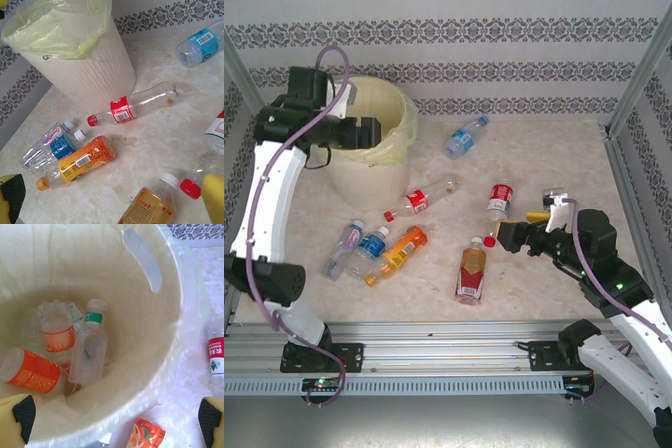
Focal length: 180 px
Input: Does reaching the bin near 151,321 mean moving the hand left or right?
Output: right
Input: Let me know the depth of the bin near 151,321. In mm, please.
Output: 227
